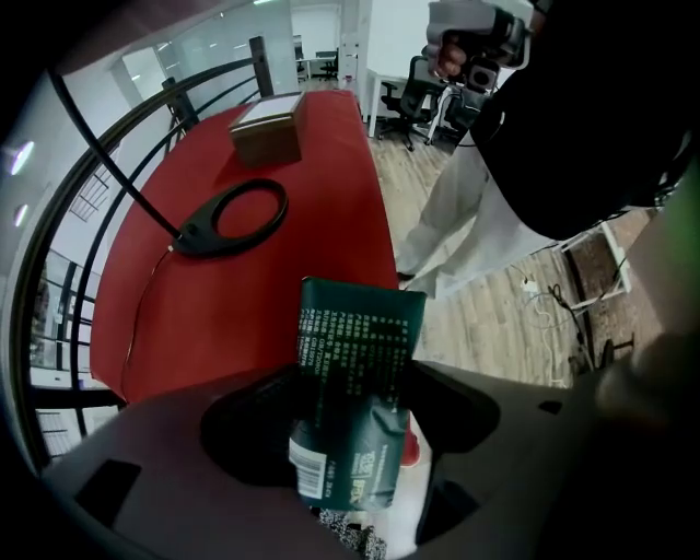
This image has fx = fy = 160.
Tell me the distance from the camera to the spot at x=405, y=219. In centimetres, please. 119.7 centimeters.
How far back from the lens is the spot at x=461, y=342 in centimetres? 91.6 centimeters.
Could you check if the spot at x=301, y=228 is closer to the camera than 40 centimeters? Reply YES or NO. YES.
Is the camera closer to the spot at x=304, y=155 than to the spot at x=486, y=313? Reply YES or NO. YES.
